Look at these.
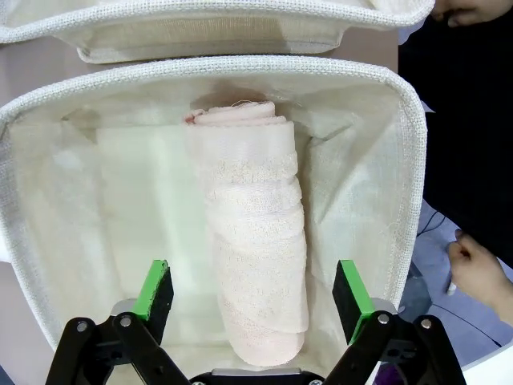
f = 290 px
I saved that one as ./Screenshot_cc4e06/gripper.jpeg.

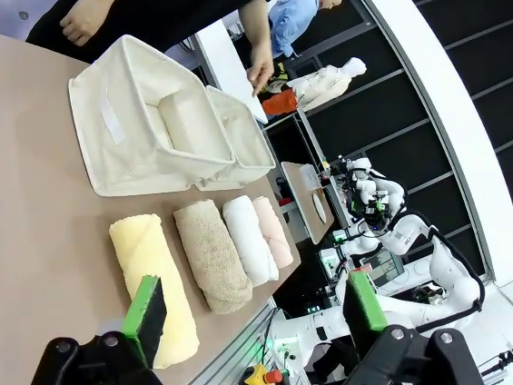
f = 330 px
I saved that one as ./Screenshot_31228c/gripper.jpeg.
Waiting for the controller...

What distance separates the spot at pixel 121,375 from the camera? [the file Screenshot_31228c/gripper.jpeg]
0.082 m

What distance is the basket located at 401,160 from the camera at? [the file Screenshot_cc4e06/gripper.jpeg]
0.138 m

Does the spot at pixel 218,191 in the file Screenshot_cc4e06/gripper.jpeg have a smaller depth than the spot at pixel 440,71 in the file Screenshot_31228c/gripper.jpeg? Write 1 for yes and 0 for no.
1

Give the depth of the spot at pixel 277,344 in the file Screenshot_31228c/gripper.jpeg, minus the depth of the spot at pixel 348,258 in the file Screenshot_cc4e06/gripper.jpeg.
0.831 m

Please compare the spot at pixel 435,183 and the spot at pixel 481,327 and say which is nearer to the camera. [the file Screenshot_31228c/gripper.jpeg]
the spot at pixel 481,327

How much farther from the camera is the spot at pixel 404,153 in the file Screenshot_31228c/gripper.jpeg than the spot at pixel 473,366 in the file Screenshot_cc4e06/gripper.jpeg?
3.551 m

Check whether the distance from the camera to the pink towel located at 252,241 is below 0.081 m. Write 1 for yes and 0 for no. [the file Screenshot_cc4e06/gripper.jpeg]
0

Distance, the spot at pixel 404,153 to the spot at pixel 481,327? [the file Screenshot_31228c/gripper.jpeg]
2.366 m

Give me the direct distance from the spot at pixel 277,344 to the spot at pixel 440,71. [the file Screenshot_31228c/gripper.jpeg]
3.814 m

